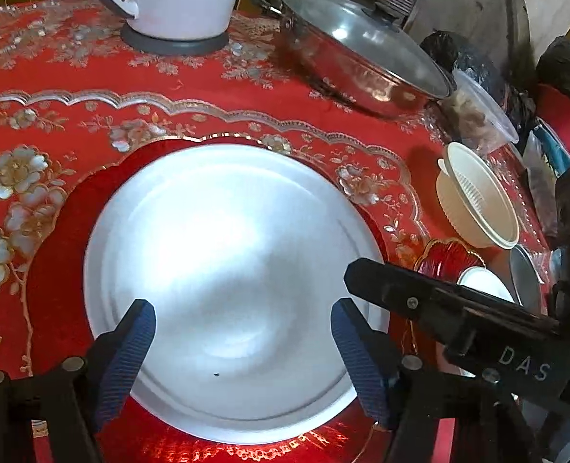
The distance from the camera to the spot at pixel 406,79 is 0.374 m.
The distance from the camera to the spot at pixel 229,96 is 0.270 m.
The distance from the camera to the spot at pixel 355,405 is 0.176 m.
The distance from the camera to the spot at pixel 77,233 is 0.120 m.
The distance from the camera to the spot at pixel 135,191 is 0.128 m.
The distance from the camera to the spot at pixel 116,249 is 0.120 m.
